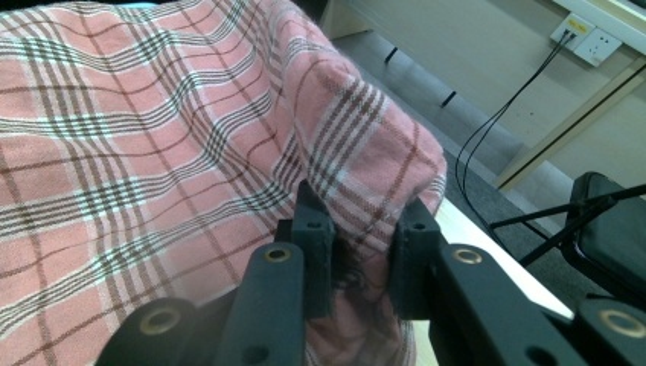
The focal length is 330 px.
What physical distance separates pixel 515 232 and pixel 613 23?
0.744 meters

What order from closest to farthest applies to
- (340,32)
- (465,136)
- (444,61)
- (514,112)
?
(514,112)
(444,61)
(465,136)
(340,32)

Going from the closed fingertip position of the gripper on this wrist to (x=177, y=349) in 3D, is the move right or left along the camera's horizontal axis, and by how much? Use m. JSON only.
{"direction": "left", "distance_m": 0.031}

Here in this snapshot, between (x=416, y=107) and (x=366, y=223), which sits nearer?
(x=366, y=223)

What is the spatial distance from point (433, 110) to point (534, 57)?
57.8 centimetres

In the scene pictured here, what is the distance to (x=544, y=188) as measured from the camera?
4.986ft

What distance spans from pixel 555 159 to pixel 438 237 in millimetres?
1500

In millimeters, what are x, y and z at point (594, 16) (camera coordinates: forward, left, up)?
(981, -812, 496)

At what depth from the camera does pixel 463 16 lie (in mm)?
1263

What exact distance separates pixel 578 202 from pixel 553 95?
540 millimetres

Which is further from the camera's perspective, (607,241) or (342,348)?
(607,241)

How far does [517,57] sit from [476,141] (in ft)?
1.643

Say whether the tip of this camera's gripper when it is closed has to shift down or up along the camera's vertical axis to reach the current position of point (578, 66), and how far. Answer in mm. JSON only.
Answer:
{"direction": "up", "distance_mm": 391}

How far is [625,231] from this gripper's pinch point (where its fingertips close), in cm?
104.2

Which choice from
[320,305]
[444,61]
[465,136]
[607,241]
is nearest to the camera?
[320,305]

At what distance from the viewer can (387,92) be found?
1708mm

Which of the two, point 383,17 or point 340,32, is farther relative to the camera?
point 340,32

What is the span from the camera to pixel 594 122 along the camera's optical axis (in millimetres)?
1130

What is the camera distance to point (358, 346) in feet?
0.292

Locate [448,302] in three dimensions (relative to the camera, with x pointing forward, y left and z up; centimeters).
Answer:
(6.3, -2.4, -2.3)

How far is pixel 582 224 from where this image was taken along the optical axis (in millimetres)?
788

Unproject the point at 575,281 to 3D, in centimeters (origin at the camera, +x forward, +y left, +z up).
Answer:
(122.0, -93.9, -36.7)

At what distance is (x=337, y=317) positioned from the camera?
89 mm

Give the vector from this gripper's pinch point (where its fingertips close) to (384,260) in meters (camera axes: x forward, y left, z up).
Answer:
(-0.030, -0.007, -0.013)

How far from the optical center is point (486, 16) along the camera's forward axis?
120.7cm

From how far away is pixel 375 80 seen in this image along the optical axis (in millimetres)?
1742

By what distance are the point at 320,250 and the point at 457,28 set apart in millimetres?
1476
